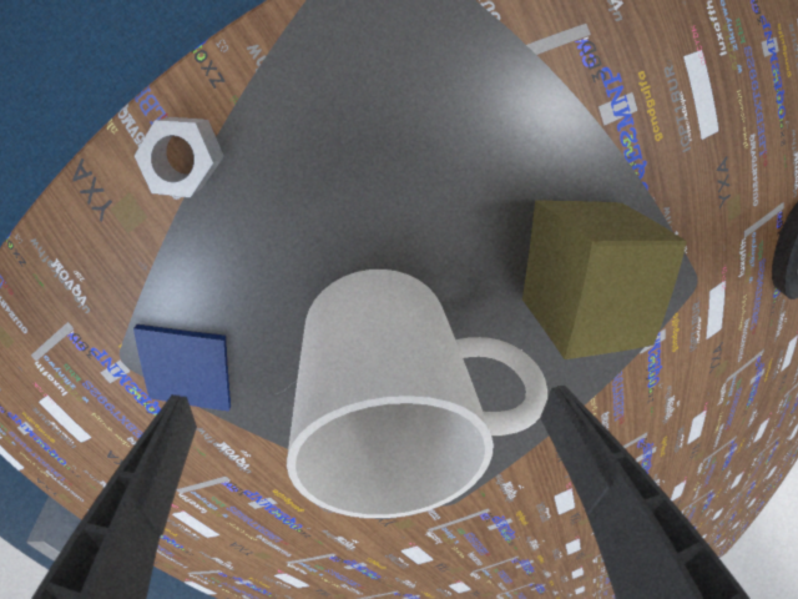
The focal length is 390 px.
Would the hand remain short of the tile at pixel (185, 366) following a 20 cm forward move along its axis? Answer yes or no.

no

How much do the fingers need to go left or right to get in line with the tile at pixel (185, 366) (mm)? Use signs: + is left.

100

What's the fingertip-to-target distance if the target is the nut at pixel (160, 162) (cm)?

14.0

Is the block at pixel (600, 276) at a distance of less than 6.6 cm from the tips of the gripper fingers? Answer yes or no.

no

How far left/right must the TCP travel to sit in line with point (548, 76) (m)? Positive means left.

-0.087

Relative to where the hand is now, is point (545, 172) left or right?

right

